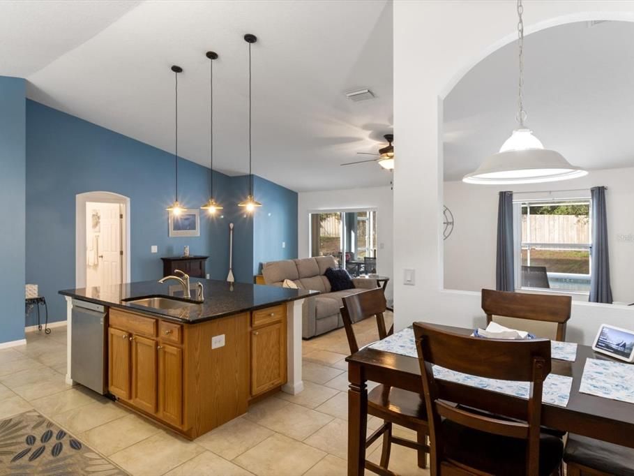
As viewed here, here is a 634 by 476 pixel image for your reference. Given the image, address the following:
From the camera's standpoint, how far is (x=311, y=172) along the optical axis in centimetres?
773

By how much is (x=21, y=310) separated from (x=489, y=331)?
557 centimetres

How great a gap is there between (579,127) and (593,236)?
2203mm

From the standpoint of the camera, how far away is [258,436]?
2658mm

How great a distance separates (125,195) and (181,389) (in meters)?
5.03

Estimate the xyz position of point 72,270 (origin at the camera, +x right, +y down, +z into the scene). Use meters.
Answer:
(-3.96, 0.53, 5.89)

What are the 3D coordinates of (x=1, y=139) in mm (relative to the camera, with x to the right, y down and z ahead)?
(-3981, -1242, 4543)

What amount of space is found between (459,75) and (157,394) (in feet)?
10.2

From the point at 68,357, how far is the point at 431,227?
3.53 m

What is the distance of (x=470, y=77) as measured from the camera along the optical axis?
3635 mm

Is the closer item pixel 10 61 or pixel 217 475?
pixel 217 475

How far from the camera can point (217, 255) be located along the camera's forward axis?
8.31 metres

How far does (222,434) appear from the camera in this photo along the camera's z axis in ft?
8.76

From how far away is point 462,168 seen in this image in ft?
20.6

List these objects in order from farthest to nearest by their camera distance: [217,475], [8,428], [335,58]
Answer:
[335,58] → [8,428] → [217,475]

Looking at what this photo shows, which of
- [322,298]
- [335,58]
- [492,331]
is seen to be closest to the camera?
[492,331]

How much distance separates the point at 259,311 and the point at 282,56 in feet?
8.31

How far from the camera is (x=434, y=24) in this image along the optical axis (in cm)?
262

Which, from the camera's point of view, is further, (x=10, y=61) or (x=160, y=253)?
(x=160, y=253)

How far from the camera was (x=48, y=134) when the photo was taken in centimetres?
555

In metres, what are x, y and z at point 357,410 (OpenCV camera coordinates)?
(0.18, 0.79, 1.71)

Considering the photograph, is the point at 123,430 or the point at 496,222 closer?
the point at 123,430

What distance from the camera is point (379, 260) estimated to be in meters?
8.25
